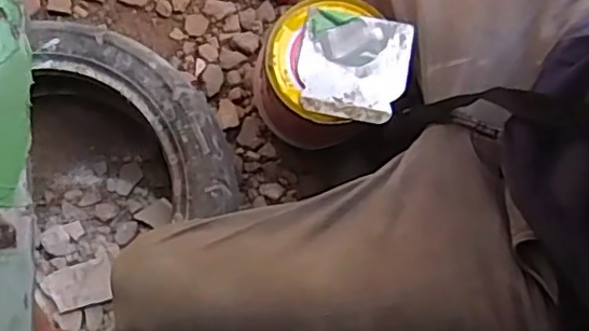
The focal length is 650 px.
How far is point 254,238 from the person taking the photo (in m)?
0.58

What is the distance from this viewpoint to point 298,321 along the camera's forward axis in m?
0.54

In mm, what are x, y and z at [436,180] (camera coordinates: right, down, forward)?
(126, 13, 607)

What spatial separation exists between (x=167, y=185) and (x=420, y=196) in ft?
1.22

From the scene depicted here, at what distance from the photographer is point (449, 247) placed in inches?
22.31

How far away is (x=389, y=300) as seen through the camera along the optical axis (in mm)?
545

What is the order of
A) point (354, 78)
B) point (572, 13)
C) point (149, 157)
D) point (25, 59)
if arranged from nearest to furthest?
1. point (25, 59)
2. point (572, 13)
3. point (354, 78)
4. point (149, 157)

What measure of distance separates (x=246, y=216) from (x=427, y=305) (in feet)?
0.58

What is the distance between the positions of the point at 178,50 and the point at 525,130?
0.50m

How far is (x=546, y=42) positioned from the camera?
638 mm

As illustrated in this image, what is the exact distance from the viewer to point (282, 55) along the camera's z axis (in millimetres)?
726

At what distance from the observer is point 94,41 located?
748 millimetres

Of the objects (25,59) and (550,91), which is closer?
(25,59)

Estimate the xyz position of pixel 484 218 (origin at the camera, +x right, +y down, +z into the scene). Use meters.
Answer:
(0.161, 0.045, 0.580)

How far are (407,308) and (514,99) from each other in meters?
0.20

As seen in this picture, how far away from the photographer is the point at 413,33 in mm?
738

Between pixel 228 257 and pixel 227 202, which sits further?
pixel 227 202

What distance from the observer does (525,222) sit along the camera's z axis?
55.3 cm

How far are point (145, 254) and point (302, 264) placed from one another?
14.4 centimetres

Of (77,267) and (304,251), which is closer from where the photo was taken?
(304,251)

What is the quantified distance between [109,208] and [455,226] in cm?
45.7

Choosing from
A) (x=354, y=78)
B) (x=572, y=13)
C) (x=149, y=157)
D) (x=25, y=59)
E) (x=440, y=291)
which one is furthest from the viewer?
(x=149, y=157)

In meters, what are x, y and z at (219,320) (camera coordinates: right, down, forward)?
(-0.064, 0.131, 0.544)
